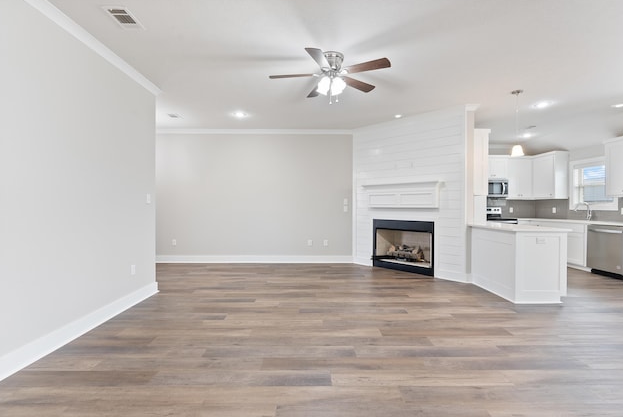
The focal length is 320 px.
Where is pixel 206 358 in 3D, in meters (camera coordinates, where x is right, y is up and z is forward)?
(-0.82, -1.17, 2.49)

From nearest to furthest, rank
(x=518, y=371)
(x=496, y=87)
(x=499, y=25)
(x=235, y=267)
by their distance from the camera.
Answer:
(x=518, y=371)
(x=499, y=25)
(x=496, y=87)
(x=235, y=267)

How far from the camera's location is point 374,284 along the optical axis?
484 cm

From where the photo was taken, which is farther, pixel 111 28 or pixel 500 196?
pixel 500 196

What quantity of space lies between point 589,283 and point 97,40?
7245 mm

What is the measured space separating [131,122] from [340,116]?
3249 millimetres

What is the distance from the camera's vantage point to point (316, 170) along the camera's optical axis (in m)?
6.68

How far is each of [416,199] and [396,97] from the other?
72.6 inches

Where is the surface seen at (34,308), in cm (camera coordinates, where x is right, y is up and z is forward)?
(-212, -76, 245)

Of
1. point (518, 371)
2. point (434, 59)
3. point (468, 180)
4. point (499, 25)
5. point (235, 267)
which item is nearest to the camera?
point (518, 371)

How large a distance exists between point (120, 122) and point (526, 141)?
7.92 meters

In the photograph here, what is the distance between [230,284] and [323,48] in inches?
137

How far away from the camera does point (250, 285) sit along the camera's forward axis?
4776 millimetres

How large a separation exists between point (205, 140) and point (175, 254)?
2.45 m

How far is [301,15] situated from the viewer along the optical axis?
8.65 feet

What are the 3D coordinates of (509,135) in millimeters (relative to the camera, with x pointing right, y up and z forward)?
(4243, 1566, 6848)

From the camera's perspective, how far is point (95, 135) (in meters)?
3.17

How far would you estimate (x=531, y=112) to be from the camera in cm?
523

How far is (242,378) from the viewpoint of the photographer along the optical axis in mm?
2219

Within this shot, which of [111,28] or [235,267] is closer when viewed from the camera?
[111,28]

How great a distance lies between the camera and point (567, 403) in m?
1.95

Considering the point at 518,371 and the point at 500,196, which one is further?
the point at 500,196

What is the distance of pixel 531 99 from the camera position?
462cm
